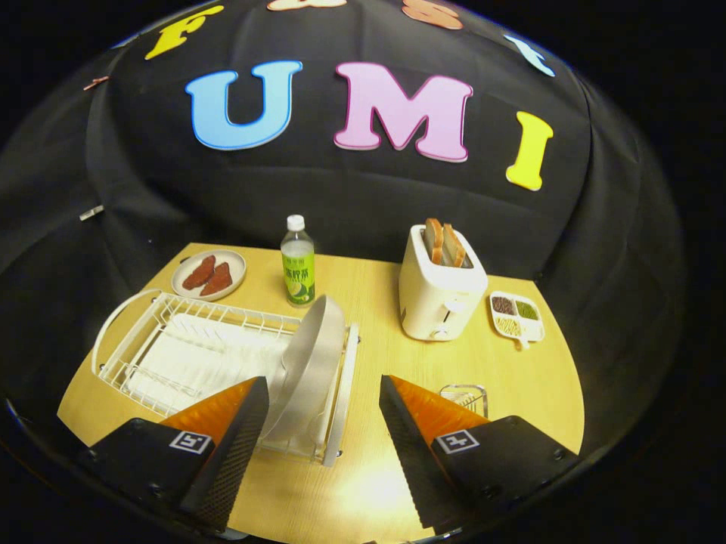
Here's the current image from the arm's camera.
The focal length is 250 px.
In terms of distance from the camera, by what margin does the spot at x=234, y=316 exceed the single white dish rack near x=195, y=351 in centimetres? Around 9cm, I think.
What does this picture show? A two-jawed gripper reaches over a light wooden table with a dish rack, a toaster, a bottle and plates of food, in front of a black cloth with colourful letters.
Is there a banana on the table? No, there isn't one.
Less than 100cm between the lens and the spot at x=282, y=177? yes
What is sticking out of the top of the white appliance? Slices of bread are sticking out of the toaster.
